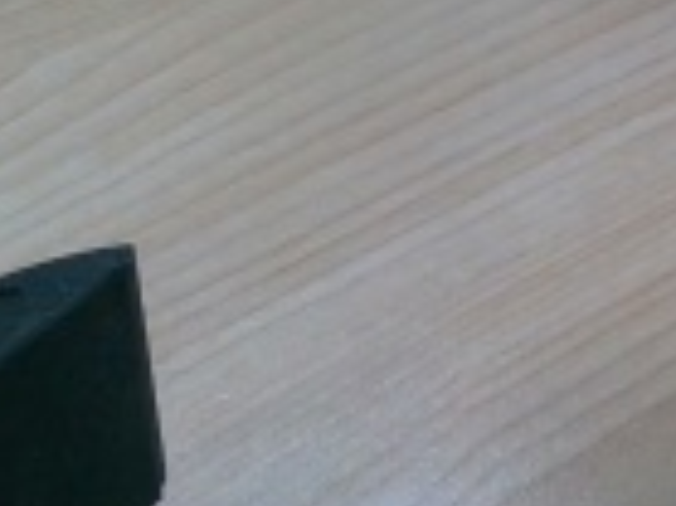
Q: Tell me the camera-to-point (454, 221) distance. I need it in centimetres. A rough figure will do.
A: Maybe 19 cm.
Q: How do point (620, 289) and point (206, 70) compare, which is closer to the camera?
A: point (620, 289)
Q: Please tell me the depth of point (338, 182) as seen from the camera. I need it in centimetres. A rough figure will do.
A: I'd say 20 cm.
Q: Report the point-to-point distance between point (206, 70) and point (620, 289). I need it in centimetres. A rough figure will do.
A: ~10 cm
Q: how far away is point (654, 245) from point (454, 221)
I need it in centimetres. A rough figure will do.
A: approx 4 cm
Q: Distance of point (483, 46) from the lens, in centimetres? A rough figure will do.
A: It's 21 cm away.
